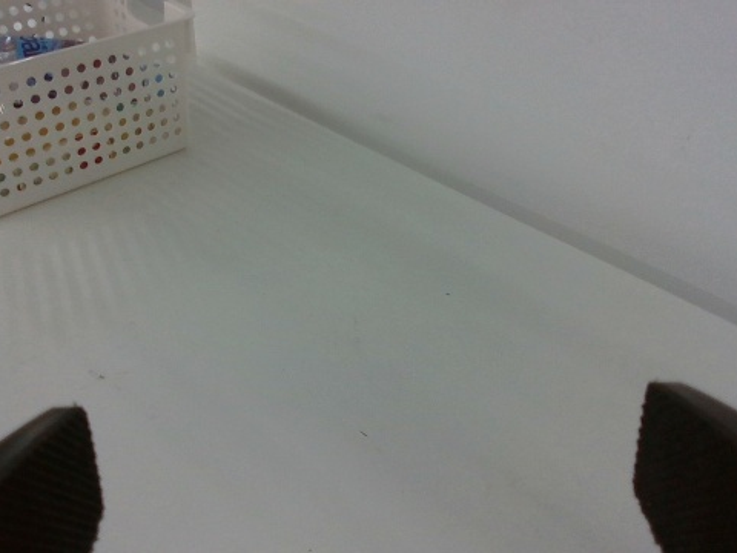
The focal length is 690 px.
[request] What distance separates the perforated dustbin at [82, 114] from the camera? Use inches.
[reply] 25.0 in
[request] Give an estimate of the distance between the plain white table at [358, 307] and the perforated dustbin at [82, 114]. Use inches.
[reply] 12.5 in
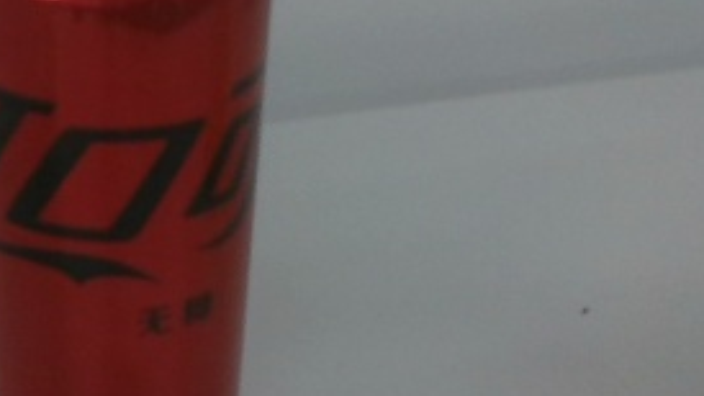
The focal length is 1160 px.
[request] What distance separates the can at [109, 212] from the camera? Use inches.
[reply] 7.7 in
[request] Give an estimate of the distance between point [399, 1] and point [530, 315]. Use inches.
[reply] 7.3 in
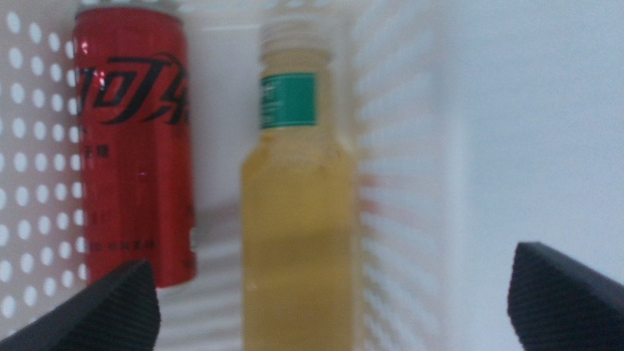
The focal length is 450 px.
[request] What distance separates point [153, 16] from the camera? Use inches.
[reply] 8.9 in
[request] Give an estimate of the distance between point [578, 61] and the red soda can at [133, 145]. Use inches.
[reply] 11.1 in
